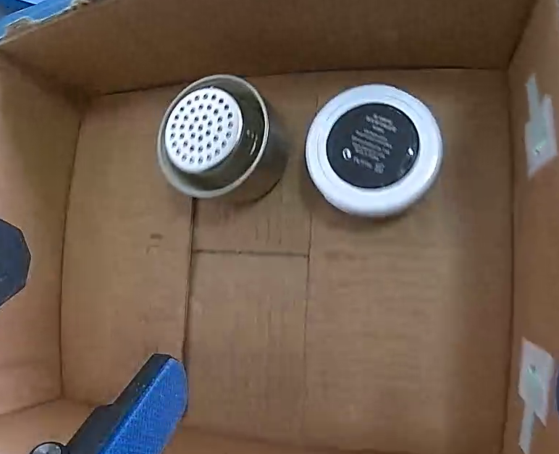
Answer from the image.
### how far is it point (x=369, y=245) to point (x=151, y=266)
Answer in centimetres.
They're about 13.9 centimetres apart.

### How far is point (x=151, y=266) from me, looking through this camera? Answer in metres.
I'd say 0.279 metres.

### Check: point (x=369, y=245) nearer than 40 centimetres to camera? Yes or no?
Yes.

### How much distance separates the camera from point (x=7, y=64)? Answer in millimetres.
It's 244 millimetres away.

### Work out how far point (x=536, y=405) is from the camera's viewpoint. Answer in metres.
Close to 0.152 metres.

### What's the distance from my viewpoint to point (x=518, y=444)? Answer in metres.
Approximately 0.168 metres.

